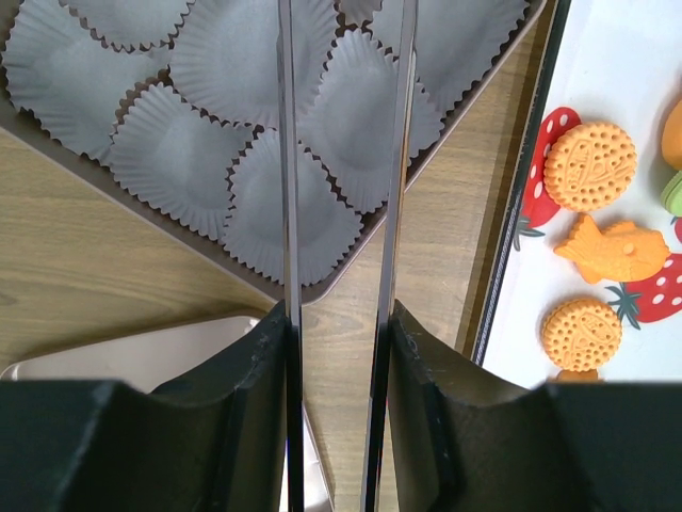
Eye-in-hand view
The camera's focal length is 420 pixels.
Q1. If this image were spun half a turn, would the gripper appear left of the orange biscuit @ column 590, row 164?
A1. No

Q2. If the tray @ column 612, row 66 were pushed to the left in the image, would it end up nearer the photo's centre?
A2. Yes

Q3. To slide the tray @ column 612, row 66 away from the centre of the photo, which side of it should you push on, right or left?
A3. Left

